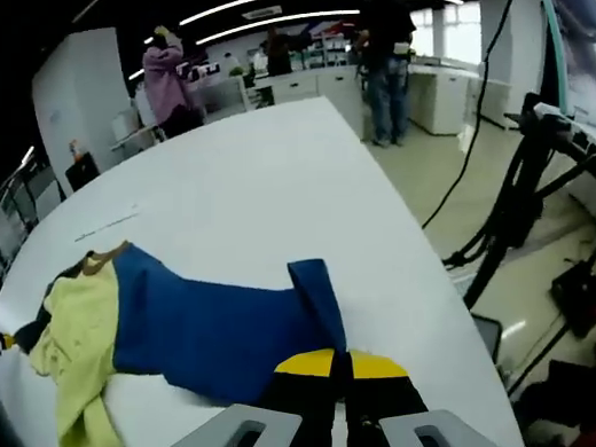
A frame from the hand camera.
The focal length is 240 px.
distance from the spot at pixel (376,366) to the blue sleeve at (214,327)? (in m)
0.14
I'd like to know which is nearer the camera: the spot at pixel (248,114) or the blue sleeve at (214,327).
blue sleeve at (214,327)
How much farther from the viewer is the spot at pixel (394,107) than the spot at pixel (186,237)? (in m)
1.56
